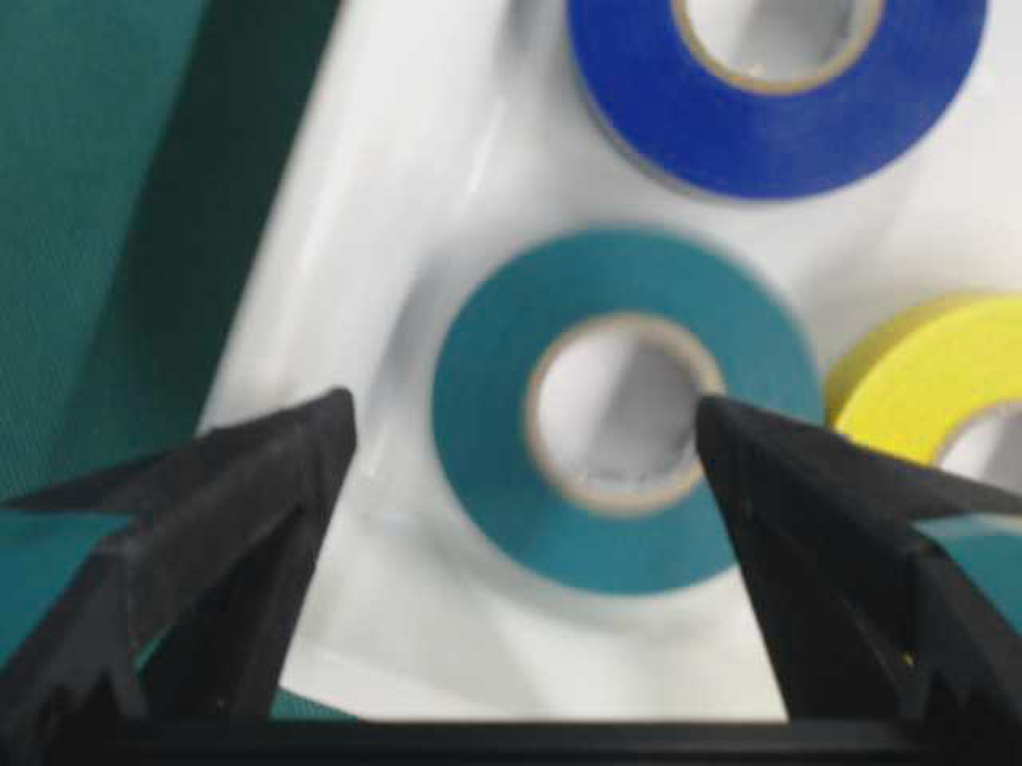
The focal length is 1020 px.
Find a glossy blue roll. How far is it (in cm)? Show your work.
Location: (775, 102)
Edges: (593, 100), (952, 100)
Size in pixels = 952 - 593 = 359 px
Real size ≈ 6.3 cm
Depth = focal length × real size / size in pixels = 1020 × 6.3 / 359 = 17.9 cm
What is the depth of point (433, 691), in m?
0.204
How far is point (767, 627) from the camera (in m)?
0.134
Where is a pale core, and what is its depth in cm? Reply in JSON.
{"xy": [625, 414], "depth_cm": 20.4}
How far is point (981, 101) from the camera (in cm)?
19.5
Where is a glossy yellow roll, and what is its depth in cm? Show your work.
Location: (928, 375)
Edges: (895, 318), (970, 421)
Size in pixels = √((970 - 895)² + (421 - 318)²) = 127 px
Real size ≈ 2.4 cm
Depth = focal length × real size / size in pixels = 1020 × 2.4 / 127 = 19.3 cm
